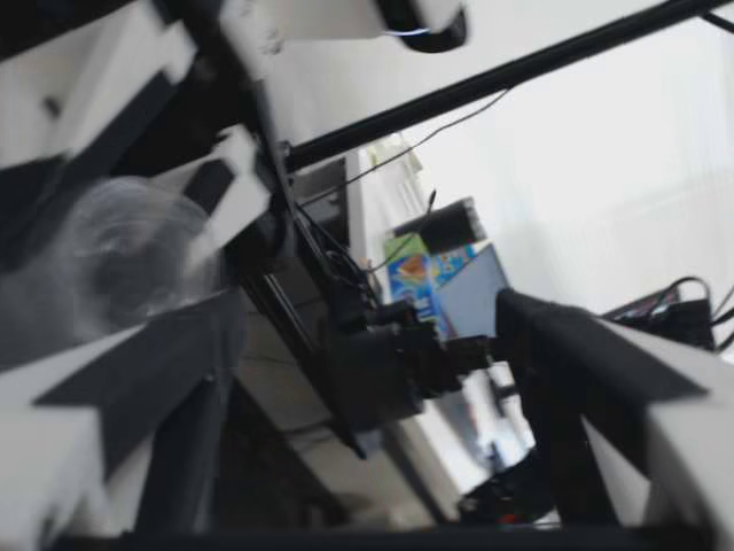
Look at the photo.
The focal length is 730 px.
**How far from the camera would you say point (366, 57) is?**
The depth is 32.9 inches.

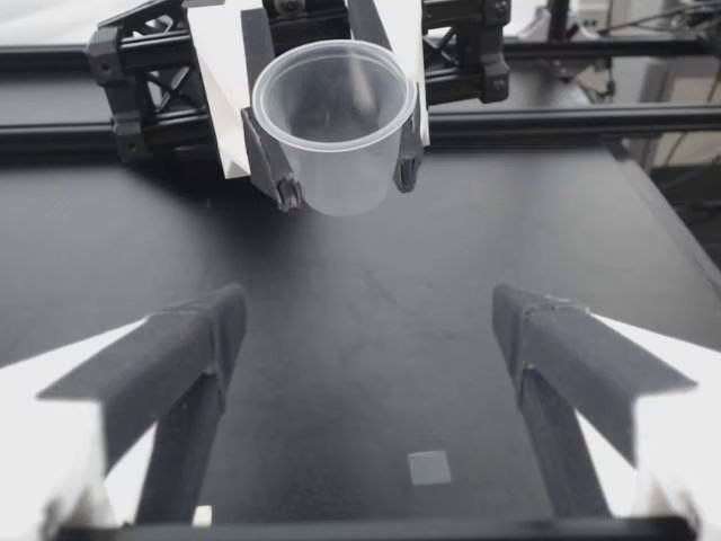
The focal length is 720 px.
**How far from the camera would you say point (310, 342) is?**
The depth is 15.9 inches.

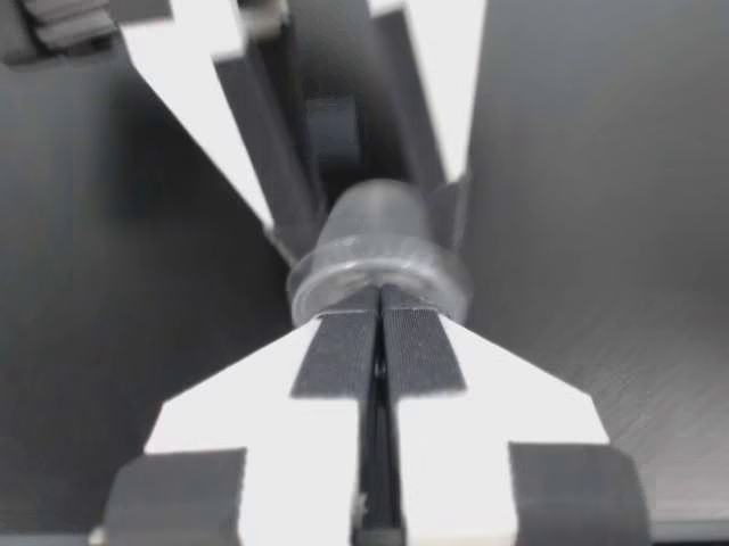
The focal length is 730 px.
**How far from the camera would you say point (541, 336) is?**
The depth is 8.4 inches.

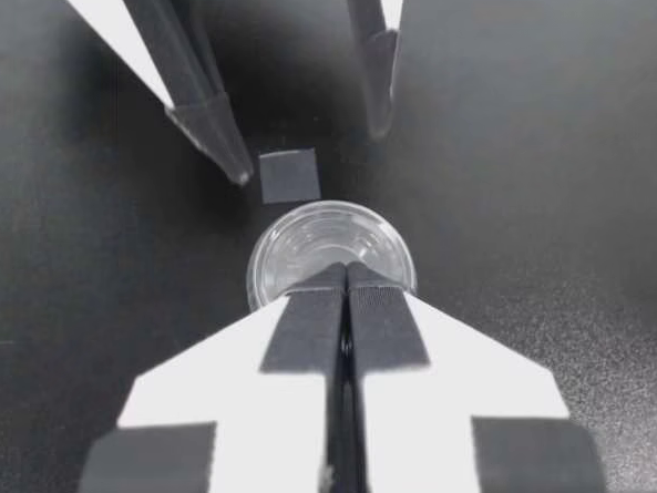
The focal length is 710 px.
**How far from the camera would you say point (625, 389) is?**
The depth is 8.1 inches.

